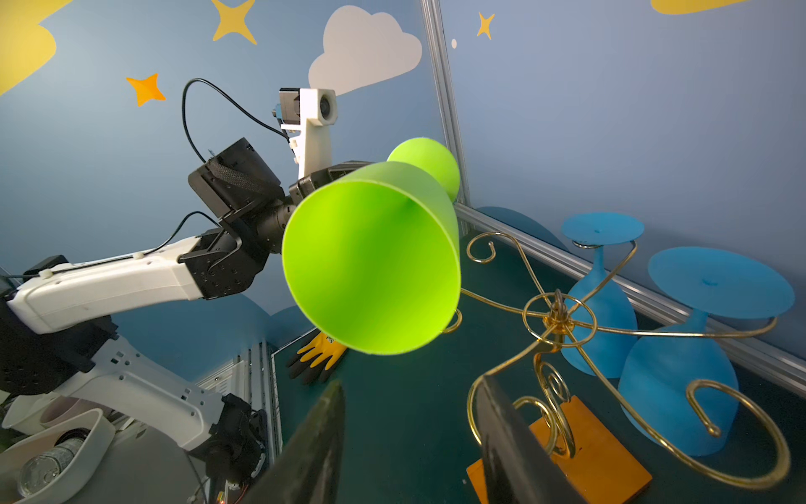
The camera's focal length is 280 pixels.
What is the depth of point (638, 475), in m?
0.38
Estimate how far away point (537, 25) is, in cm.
53.0
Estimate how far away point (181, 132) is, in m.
0.60
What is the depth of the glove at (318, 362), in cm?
71.1
